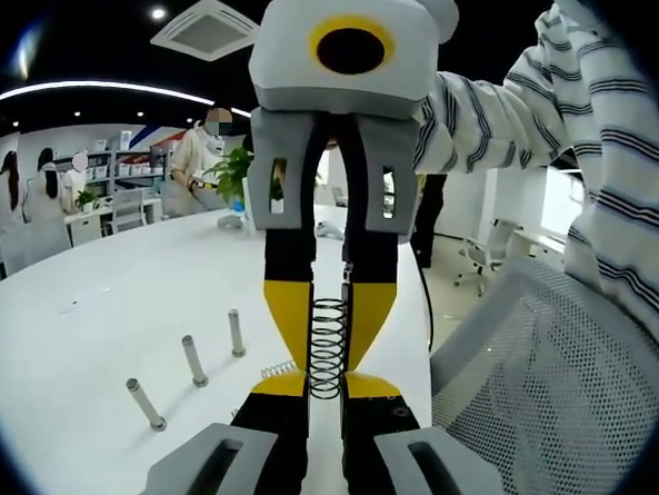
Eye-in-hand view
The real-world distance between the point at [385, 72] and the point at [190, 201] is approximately 1.60 m.
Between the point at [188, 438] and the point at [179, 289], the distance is 0.31 m.
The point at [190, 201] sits 1.34 m from the camera.
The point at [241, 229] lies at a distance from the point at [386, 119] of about 0.88 m.
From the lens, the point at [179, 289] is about 0.37 m away.
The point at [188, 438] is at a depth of 0.12 m.
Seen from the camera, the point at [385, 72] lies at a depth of 0.07 m.
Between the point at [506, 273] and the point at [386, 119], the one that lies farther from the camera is the point at [506, 273].
